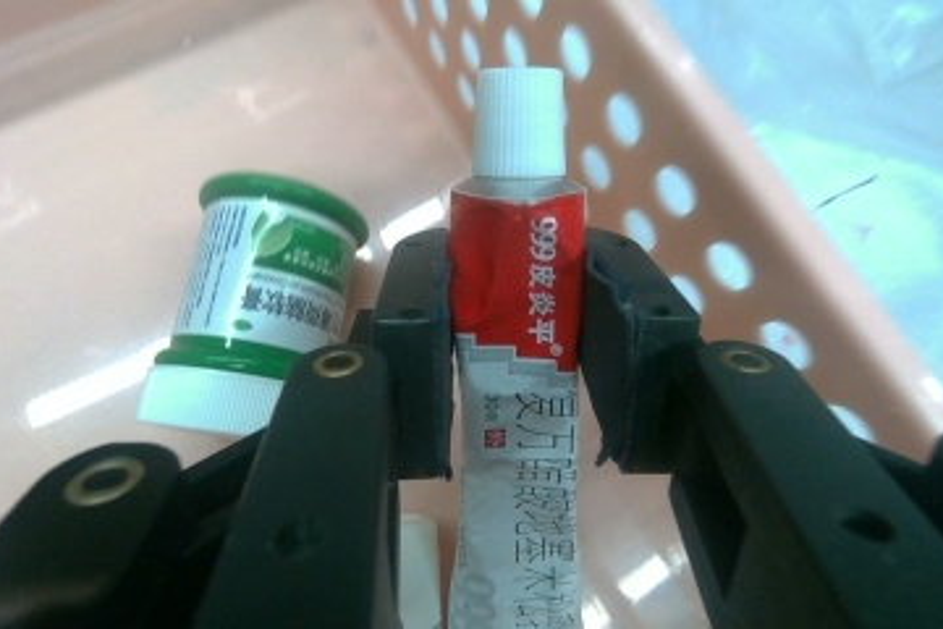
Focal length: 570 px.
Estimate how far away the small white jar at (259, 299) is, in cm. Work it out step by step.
Actual size ~ 5.5 cm
Edges: (221, 430), (295, 178)
Size in the image = sqrt((295 - 221)**2 + (430 - 178)**2) = 263 px
Depth = focal length * actual size / size in the image = 570 * 5.5 / 263 = 11.9 cm
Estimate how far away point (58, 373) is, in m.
0.145
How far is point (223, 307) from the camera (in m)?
0.117
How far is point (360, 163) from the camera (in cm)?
16.4
